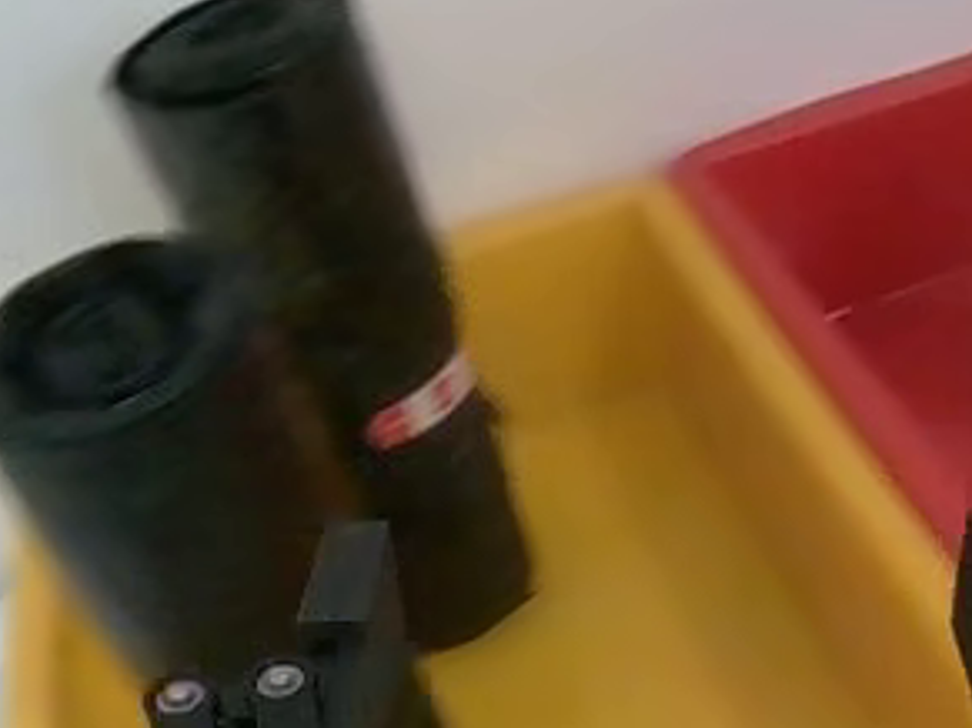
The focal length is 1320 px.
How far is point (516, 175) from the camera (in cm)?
36.7
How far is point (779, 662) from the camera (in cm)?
31.5
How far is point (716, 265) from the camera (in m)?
0.33
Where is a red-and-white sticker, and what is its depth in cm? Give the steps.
Position in the image: (439, 395)
Edges: (372, 447), (472, 369)
Size in the image = sqrt((472 - 372)^2 + (447 - 369)^2) = 127 px
Physical size: about 2.8 cm
Depth = focal length * physical size / size in the image = 1320 * 2.8 / 127 = 29.1 cm
